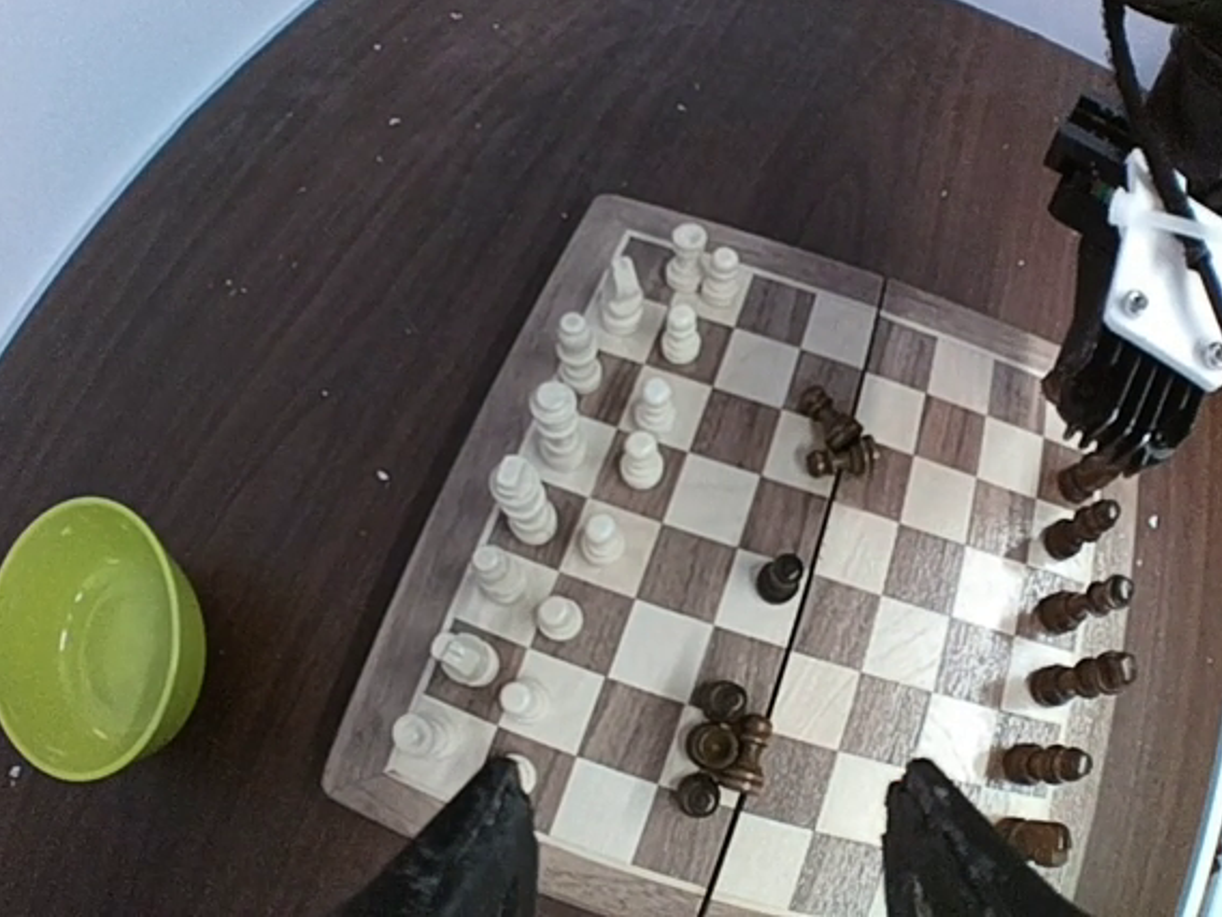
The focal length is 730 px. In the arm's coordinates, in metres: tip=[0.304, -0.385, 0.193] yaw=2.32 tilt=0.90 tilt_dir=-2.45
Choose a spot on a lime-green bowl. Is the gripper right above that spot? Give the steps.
Lime-green bowl: pixel (93, 638)
Spot straight below the gripper: (680, 778)
Error right in the picture ≈ -0.262 m
Error up in the picture ≈ 0.024 m
Picture right, in the arm's axes = (cos(yaw), sin(yaw)) = (cos(2.32), sin(2.32)) = (-0.681, 0.732)
Picture up, in the arm's axes = (-sin(yaw), cos(yaw)) = (-0.732, -0.681)
Move = error right * picture right + error up * picture up = -0.262 * (-0.681, 0.732) + 0.024 * (-0.732, -0.681) = (0.161, -0.208) m
Goal = tip + move = (0.304, -0.385) + (0.161, -0.208) = (0.465, -0.593) m
Length of the move = sqrt(0.161^2 + (-0.208)^2) = 0.263 m
Lined up (within 0.02 m)? 0.263 >= 0.02, so no
